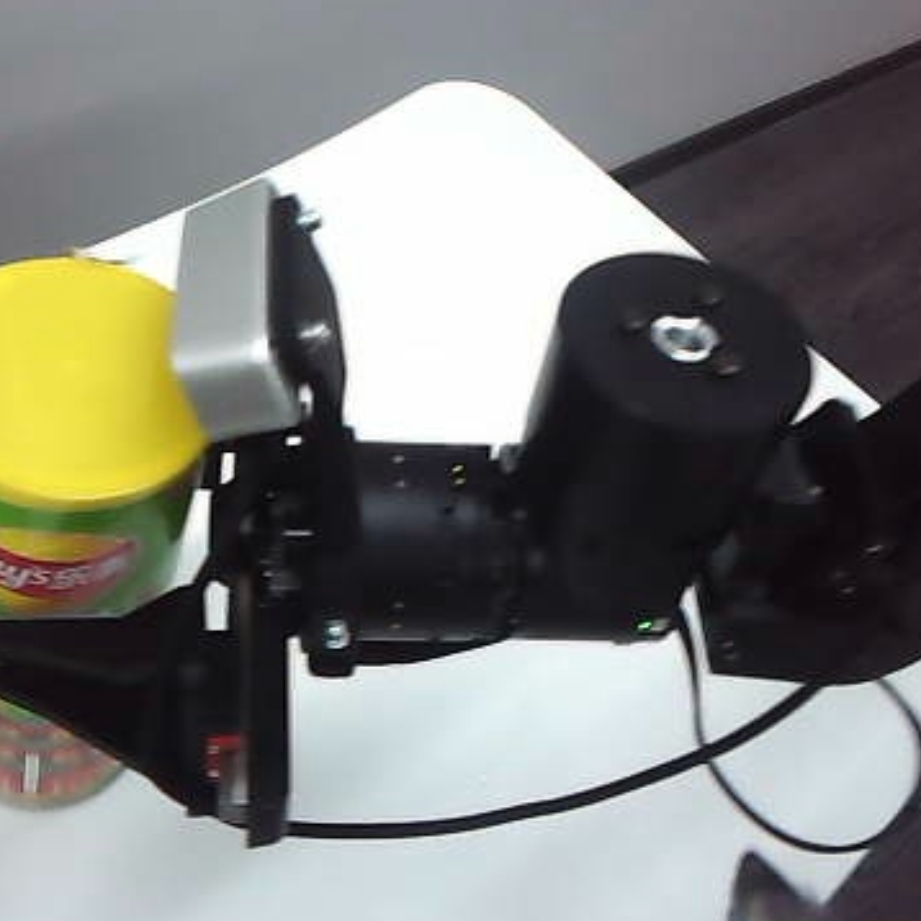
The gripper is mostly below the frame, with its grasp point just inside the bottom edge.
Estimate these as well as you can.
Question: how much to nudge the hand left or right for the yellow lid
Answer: My estimate is 69 mm left.

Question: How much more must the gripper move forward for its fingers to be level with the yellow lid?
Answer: Approx. 170 mm.

